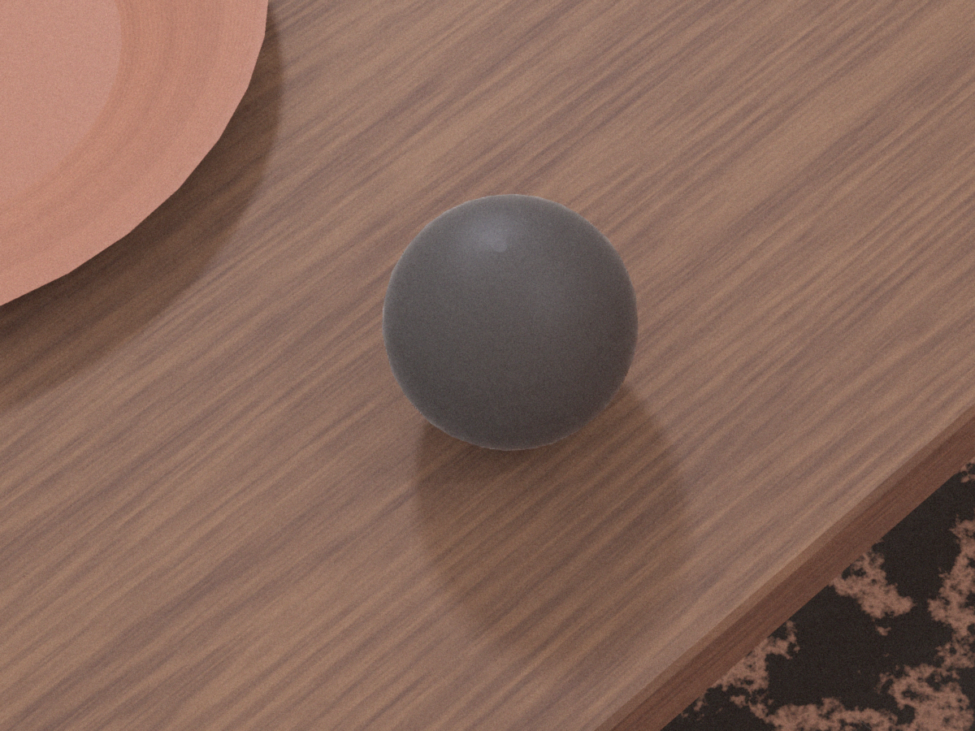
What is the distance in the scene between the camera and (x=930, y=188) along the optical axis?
0.611 m

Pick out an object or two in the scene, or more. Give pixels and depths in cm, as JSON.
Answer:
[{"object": "ball", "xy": [510, 322], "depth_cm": 52.4}]

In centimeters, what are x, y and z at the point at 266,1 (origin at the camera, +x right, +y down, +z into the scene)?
(-6.6, -11.0, 64.3)

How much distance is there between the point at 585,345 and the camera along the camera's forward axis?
530 millimetres

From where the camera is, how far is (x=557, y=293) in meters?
0.527

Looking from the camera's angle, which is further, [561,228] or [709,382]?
[709,382]

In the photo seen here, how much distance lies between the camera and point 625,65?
2.120ft

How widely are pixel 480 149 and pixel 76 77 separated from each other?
129 millimetres

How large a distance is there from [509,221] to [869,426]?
0.115 meters

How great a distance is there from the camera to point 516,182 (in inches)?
24.61

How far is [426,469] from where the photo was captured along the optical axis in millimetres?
574

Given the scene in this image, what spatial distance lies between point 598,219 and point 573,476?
0.085 metres

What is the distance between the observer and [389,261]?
24.15 inches

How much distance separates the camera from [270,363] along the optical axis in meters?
0.597

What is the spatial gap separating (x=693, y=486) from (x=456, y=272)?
0.090 metres

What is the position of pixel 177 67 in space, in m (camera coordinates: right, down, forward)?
(-0.093, -0.090, 0.645)

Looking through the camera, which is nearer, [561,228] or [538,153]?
[561,228]

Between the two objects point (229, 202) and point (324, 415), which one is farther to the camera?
point (229, 202)
